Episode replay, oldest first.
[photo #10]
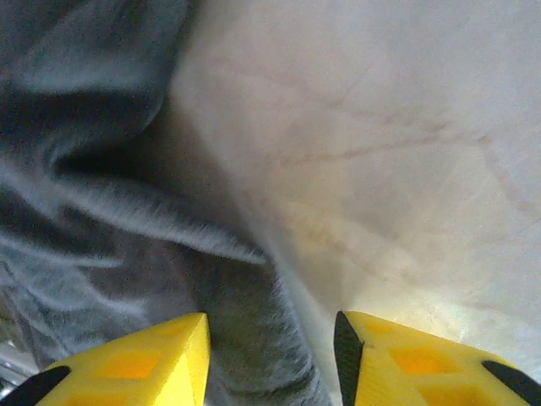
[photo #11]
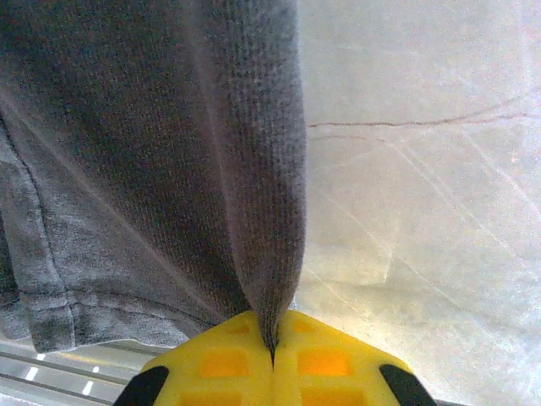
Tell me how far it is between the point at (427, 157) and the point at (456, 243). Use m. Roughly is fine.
0.02 m
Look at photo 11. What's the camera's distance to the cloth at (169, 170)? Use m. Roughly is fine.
0.08 m
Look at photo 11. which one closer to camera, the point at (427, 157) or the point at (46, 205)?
the point at (427, 157)
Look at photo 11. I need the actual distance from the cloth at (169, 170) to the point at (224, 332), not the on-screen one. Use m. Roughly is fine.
0.04 m
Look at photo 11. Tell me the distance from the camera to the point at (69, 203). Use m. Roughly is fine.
0.10 m
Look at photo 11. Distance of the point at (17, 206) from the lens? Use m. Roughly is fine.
0.10 m
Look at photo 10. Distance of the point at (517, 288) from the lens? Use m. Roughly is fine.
0.07 m
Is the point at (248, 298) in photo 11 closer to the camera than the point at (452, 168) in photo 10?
no
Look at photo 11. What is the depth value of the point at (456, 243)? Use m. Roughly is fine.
0.07 m
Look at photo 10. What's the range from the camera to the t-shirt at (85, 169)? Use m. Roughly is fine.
0.09 m
